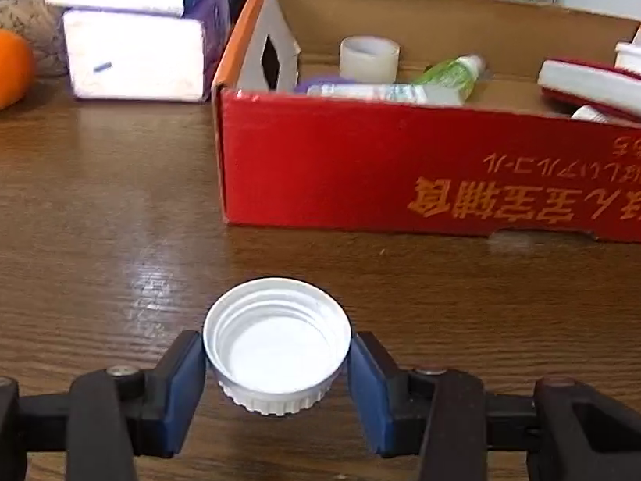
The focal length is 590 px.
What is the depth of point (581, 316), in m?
0.229
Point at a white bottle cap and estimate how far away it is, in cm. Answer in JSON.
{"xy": [277, 353], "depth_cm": 14.9}
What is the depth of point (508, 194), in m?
0.258
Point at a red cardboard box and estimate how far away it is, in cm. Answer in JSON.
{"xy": [500, 169], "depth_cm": 25.0}
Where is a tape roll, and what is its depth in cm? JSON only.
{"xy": [368, 58], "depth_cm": 41.0}
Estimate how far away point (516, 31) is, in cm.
43.0
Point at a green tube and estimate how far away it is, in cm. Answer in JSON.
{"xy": [446, 69], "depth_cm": 37.8}
